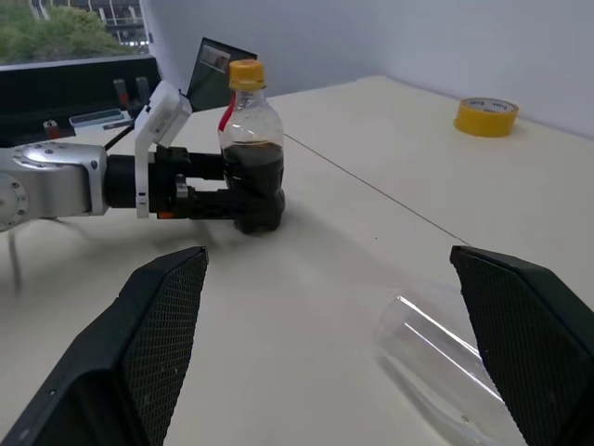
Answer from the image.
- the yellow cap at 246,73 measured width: 1.1 inches
